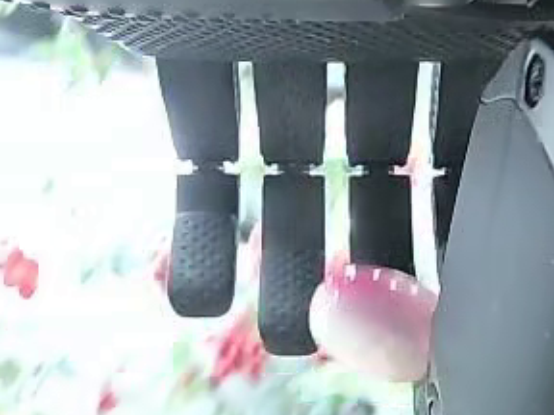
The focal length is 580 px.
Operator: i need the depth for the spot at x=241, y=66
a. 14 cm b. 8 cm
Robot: a
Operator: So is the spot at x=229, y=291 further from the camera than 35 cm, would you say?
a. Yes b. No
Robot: b
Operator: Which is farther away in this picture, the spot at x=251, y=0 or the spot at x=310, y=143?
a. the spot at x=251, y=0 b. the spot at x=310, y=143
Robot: b
